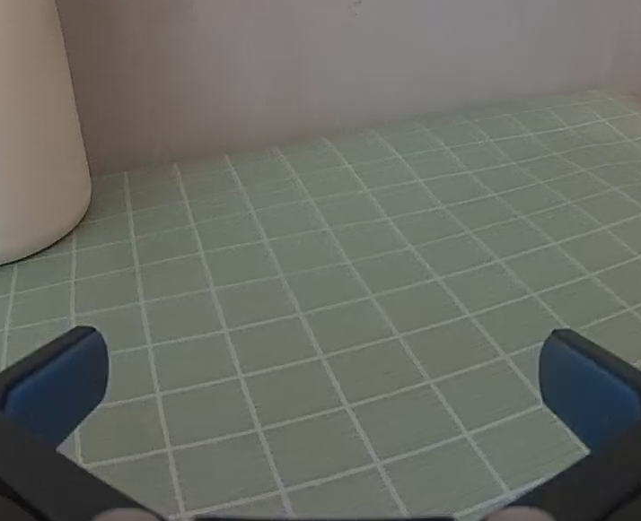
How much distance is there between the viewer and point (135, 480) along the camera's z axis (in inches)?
9.48

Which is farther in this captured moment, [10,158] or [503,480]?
[10,158]

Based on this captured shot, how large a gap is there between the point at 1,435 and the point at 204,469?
18.2 cm

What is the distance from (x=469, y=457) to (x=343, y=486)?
49 mm

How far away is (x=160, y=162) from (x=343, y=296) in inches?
9.00

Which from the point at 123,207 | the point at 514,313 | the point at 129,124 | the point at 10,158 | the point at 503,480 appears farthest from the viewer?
the point at 129,124

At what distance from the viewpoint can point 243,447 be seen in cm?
25.4

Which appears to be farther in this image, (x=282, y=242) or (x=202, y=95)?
(x=202, y=95)

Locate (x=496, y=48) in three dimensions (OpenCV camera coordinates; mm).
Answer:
(149, -176, 530)

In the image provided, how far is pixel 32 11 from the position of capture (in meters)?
0.328

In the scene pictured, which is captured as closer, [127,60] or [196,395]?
[196,395]

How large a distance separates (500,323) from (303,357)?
0.093 metres

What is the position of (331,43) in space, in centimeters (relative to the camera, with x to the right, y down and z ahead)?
(0.8, -16.4, 48.9)

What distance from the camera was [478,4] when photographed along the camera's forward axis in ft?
1.659

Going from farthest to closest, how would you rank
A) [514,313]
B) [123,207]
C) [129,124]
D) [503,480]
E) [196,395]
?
[129,124]
[123,207]
[514,313]
[196,395]
[503,480]

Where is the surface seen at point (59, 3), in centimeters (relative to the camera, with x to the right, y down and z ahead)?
(-18.2, -17.4, 41.3)

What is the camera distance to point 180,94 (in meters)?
0.475

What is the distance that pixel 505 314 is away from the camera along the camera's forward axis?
0.311 m

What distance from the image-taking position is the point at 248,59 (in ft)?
1.567

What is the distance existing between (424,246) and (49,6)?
0.256m

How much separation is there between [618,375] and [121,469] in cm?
20.1

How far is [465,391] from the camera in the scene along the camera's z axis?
0.891 ft

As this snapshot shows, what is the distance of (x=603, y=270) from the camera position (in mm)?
332
